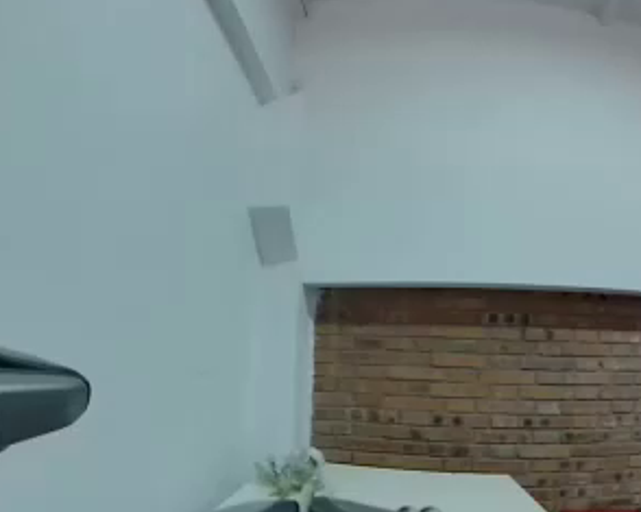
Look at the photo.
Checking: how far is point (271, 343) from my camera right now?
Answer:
3.7 feet
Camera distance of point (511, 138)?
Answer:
4.3 feet
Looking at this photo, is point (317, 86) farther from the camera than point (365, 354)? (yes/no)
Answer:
Yes
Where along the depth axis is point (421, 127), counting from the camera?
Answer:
4.5 feet
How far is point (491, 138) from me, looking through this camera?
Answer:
4.3 feet
